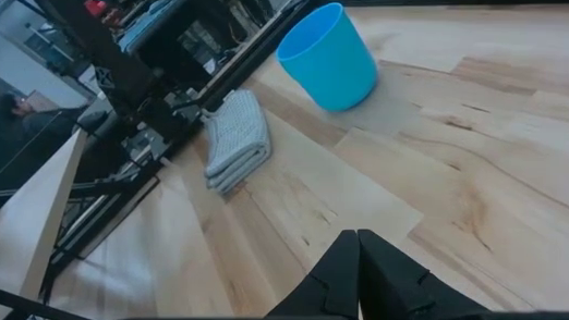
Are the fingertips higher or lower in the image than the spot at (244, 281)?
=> higher
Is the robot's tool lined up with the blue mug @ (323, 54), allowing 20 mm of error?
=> no
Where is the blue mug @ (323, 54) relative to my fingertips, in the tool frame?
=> 8 mm to the left, then 50 mm up, then 277 mm forward
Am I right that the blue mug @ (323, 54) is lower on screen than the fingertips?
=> no
